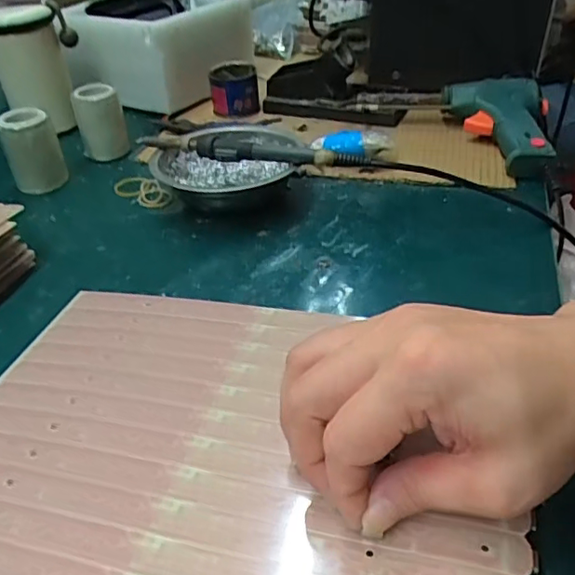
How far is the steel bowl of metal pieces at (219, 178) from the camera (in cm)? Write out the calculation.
Opposite edges: (148, 164), (306, 145)
True size ≈ 13.4 cm
Apparent size = √((306 − 148)² + (164 − 145)²) = 159 px
Focal length ≈ 570 px
Distance = focal length × true size ÷ apparent size = 570 × 13.4 ÷ 159 = 48.0 cm
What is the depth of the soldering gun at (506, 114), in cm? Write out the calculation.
Opposite edges: (440, 107), (540, 107)
True size ≈ 9.4 cm
Apparent size = 540 − 440 = 100 px
Distance = focal length × true size ÷ apparent size = 570 × 9.4 ÷ 100 = 53.6 cm
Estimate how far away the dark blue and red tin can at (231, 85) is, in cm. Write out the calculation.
Opposite edges: (234, 61), (234, 117)
True size ≈ 6.0 cm
Apparent size = 117 − 61 = 56 px
Distance = focal length × true size ÷ apparent size = 570 × 6.0 ÷ 56 = 61.1 cm
